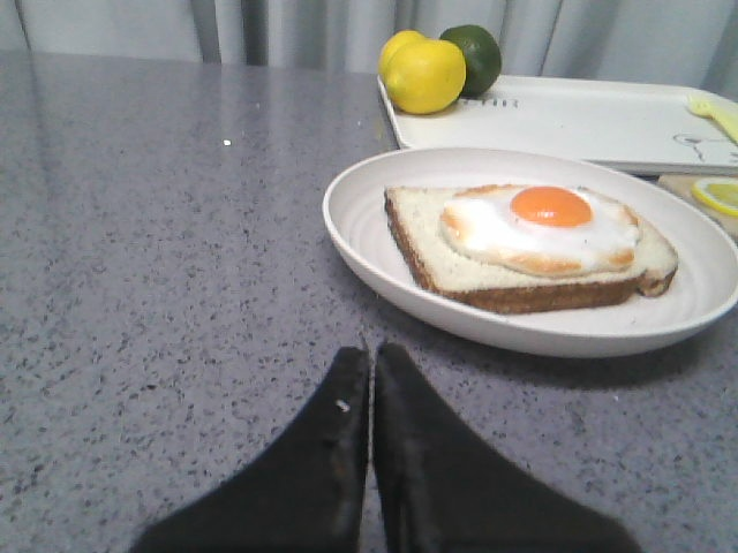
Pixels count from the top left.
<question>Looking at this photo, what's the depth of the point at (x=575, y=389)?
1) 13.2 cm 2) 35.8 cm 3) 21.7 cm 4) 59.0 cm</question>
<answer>3) 21.7 cm</answer>
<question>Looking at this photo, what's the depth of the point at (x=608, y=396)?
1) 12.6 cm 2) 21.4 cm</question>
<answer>2) 21.4 cm</answer>
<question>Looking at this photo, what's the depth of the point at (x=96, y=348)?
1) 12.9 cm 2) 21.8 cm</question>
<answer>2) 21.8 cm</answer>
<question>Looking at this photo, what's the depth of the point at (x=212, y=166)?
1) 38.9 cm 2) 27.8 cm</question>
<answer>1) 38.9 cm</answer>
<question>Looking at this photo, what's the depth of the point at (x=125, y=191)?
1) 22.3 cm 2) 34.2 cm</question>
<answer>2) 34.2 cm</answer>
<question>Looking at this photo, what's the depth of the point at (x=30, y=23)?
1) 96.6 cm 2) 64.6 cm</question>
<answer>2) 64.6 cm</answer>
